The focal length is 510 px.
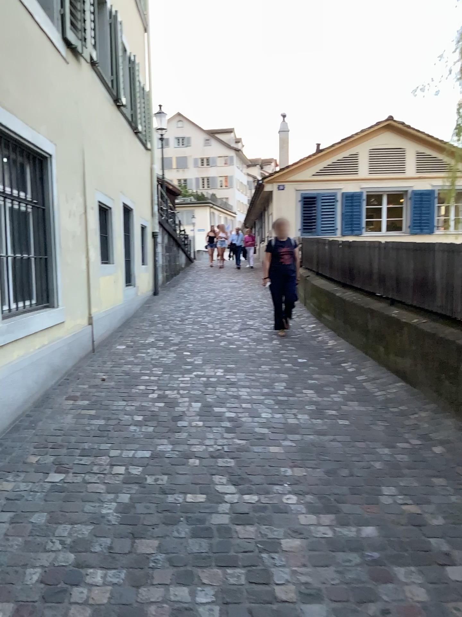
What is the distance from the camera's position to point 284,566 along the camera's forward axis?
217 cm

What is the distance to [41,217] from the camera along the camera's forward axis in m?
4.56

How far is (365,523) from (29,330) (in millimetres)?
2901

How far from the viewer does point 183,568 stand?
2.13 metres

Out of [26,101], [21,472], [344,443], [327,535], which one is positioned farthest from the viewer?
[26,101]

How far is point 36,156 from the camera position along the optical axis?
4488 millimetres

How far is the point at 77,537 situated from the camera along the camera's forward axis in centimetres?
230

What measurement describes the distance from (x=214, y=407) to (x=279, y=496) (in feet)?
4.60

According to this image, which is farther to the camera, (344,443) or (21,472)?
(344,443)

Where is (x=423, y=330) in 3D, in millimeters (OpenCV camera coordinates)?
(1617, 238, 4285)

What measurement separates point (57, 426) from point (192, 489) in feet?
4.14

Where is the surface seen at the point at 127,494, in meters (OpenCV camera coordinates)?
(-0.54, 1.01, 2.69)

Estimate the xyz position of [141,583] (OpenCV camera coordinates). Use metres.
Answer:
(-0.35, 1.12, 2.04)

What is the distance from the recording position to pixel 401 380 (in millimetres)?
4715

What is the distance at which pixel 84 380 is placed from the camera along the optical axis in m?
4.57

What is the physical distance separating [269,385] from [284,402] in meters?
0.45

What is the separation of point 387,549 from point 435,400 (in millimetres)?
2010

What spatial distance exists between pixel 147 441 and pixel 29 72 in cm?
316

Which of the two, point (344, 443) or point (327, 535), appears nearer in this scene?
point (327, 535)

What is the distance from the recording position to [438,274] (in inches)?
169

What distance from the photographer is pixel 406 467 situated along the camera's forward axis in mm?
3100

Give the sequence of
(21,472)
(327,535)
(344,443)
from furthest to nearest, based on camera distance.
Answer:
(344,443), (21,472), (327,535)
